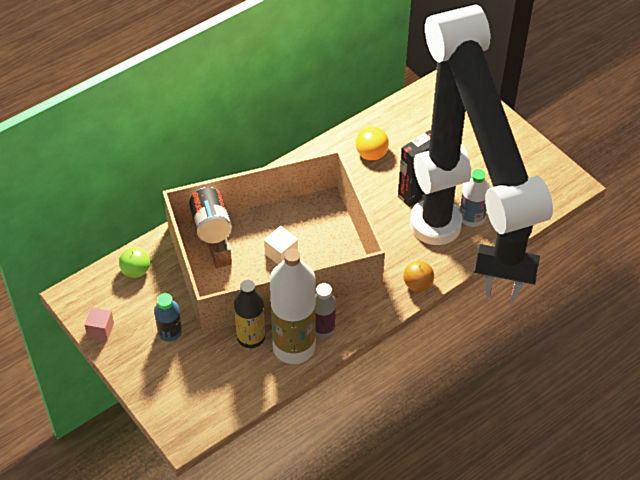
Can you tell me whether the cube seen at (x=279, y=244) or the point at (x=340, y=372) is closer to the camera?
the cube seen at (x=279, y=244)
Find the depth of the bottle seen at (x=324, y=311). [m]
2.52 meters
How far is the cube seen at (x=279, y=244) located from the bottle seen at (x=324, y=311)? [m]
0.23 meters
The point at (x=458, y=6) and the can seen at (x=210, y=215): which one is nearer to the camera?
the can seen at (x=210, y=215)
